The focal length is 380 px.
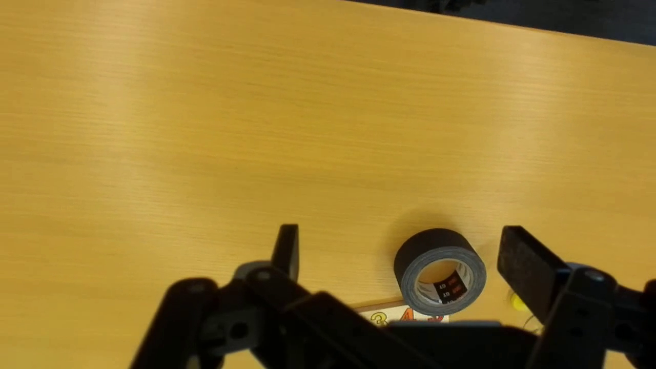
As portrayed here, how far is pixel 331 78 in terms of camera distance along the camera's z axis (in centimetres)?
44.9

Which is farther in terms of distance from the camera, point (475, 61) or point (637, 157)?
point (637, 157)

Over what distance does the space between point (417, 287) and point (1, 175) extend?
581 mm

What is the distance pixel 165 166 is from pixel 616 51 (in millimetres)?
572

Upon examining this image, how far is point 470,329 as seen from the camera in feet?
0.312

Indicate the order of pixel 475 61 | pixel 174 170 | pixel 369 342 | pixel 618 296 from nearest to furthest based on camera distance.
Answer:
pixel 369 342 < pixel 618 296 < pixel 475 61 < pixel 174 170

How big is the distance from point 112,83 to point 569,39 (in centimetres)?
53.8

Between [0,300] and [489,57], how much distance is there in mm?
762

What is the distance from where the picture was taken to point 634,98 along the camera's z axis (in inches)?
18.61

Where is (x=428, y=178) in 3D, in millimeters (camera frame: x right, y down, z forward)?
(133, -13, 507)

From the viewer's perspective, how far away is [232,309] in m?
0.110

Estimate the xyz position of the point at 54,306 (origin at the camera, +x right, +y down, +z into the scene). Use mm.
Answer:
(-419, 181, 572)

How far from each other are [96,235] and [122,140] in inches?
5.95

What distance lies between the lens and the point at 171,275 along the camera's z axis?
55.7 centimetres

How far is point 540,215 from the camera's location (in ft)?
1.768

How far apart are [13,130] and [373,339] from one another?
1.828 feet

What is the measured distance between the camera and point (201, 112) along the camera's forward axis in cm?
46.0

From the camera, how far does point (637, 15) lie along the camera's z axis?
52.30 inches

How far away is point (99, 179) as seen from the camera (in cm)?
49.0

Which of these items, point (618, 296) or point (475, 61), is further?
point (475, 61)

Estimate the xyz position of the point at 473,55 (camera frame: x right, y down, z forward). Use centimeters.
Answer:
(17.0, -15.6, 44.4)

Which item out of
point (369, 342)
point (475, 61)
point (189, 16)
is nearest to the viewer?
point (369, 342)

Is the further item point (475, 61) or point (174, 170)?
point (174, 170)
